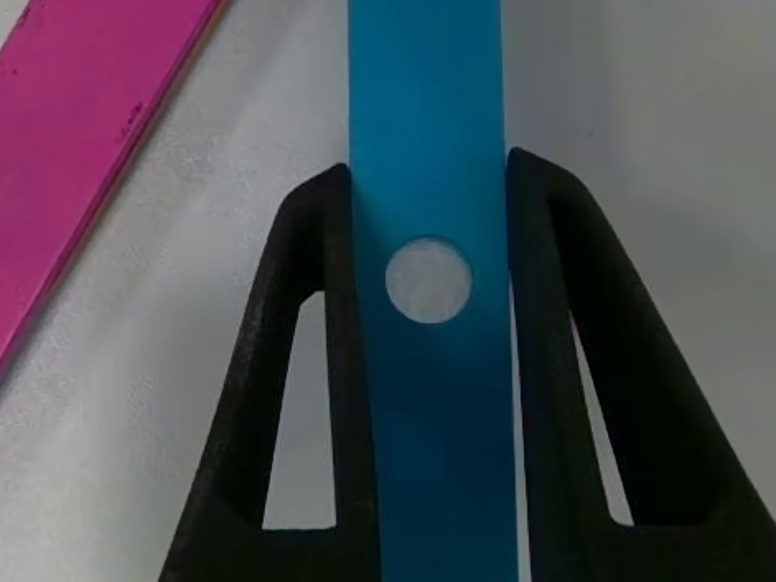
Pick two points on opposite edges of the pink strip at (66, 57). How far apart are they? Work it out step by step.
Real span ≈ 2.0 cm
Endpoints: (15, 26), (155, 110)
Apparent span = √((155 - 15)² + (110 - 26)²) = 163 px
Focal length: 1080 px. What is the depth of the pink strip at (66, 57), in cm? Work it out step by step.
Distance = focal length × real span / apparent span = 1080 × 2.0 / 163 = 13.3 cm
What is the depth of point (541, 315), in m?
0.106
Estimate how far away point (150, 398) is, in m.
0.147
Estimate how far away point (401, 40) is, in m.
0.127
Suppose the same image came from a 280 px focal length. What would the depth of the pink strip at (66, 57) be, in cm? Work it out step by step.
Distance = focal length × real span / apparent span = 280 × 2.0 / 163 = 3.4 cm
